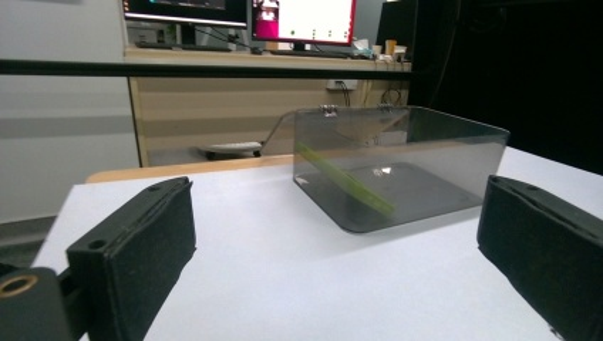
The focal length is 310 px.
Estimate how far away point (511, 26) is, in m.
1.32
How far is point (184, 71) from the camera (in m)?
1.03
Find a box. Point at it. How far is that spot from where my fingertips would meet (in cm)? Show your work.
Where the fingertips would meet: at (330, 188), depth ≈ 11.2 cm
Box: at (394, 165), depth ≈ 30.6 cm
Forward = object depth − fingertip depth = 30.6 − 11.2 = 19.4 cm
Right of the fingertips ≈ 8.2 cm
Down from the fingertips ≈ -1.1 cm
Total distance = √(forward² + right² + down²) = √(19.4² + 8.2² + (-1.1)²) = 21.1 cm
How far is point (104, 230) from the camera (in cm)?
6.4
